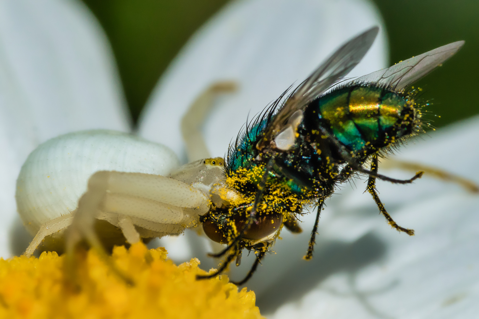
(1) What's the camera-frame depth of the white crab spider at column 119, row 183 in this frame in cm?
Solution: 2.7 centimetres
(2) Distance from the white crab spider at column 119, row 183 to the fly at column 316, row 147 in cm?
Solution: 0.7 centimetres
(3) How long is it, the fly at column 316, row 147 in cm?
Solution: 1.2 centimetres
